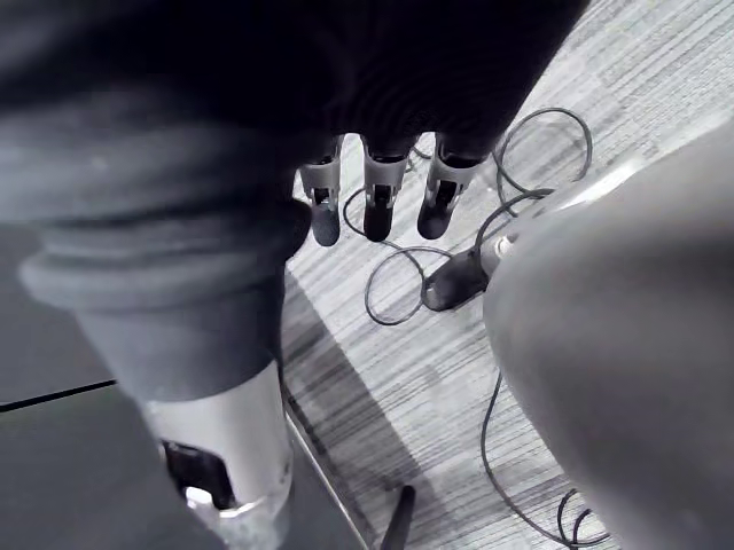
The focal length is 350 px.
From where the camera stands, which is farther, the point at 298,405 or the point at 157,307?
the point at 298,405

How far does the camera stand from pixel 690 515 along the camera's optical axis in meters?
0.059

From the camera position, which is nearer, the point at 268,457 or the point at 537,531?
the point at 268,457

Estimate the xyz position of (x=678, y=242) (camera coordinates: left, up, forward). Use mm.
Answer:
(-69, 9, 74)

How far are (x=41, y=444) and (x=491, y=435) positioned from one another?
532mm

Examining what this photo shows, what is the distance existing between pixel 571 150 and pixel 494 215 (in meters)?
0.129

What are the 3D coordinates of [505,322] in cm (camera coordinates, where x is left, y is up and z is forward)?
(-6.0, -1.5, 14.3)

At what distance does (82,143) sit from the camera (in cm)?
3.8

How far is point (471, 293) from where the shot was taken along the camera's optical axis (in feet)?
1.719

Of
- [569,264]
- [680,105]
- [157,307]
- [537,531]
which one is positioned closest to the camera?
[157,307]

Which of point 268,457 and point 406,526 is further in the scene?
point 406,526

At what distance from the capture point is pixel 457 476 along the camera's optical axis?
0.554 meters

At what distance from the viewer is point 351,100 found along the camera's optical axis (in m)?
0.069

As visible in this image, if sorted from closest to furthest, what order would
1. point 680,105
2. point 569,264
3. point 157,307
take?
point 157,307, point 569,264, point 680,105

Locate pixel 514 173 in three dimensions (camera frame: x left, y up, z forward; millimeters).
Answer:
(-227, 164, 508)

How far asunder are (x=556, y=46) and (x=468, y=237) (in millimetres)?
478

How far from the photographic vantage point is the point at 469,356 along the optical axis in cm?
53.9

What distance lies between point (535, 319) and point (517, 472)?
1.722 feet

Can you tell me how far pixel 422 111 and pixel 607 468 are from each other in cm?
9.4

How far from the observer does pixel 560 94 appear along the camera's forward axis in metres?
0.481

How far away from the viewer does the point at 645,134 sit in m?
0.453

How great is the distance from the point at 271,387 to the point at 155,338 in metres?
0.024

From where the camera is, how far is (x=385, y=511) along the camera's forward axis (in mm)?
599
